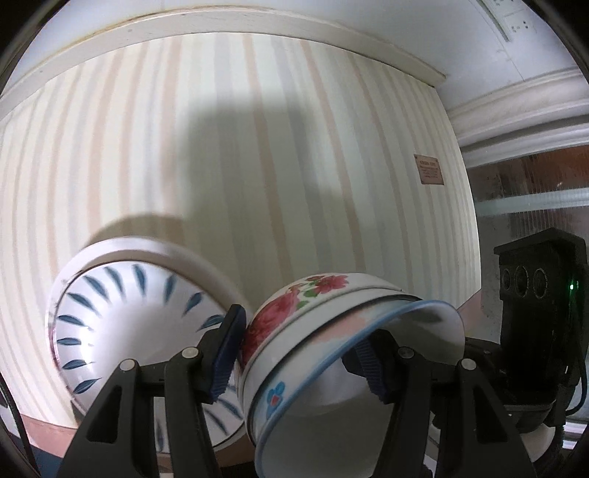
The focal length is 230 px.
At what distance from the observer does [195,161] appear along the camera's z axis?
21.1 cm

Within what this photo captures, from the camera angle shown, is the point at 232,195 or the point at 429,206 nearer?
the point at 232,195

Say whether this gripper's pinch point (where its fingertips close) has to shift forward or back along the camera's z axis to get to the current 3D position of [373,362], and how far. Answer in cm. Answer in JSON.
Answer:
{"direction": "back", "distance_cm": 5.0}

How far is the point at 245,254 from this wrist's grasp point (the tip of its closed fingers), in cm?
11.8

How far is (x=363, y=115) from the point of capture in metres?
0.304

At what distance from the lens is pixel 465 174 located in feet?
1.410

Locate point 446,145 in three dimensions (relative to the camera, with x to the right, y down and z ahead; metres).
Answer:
(0.346, -0.241, 0.401)

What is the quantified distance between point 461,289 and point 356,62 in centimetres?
50.7

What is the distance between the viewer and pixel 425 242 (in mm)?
348

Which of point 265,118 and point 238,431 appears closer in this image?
point 238,431

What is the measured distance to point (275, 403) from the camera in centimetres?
6.1

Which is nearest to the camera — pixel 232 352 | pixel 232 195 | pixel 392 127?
pixel 232 352

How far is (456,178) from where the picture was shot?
40.5cm

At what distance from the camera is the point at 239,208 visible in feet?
0.755

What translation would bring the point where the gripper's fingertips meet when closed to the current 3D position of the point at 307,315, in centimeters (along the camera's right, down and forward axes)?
(0.4, -1.0, -4.8)

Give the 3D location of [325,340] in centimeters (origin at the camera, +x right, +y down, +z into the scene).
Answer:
(0.9, 3.0, 6.9)

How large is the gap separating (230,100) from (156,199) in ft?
0.479

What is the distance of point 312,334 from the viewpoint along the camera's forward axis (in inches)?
2.91

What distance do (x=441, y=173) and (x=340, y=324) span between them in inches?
18.06

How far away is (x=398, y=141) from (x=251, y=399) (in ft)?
1.336

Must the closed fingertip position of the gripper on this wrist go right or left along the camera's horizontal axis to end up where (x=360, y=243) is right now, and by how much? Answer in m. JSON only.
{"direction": "right", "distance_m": 0.083}

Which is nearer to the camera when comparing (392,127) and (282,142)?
(282,142)

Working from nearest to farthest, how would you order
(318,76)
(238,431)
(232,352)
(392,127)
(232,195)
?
1. (232,352)
2. (238,431)
3. (232,195)
4. (318,76)
5. (392,127)

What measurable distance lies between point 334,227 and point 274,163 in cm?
10.4

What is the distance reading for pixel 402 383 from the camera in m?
0.063

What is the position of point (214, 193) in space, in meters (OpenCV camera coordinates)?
(-0.086, -0.058, 0.219)
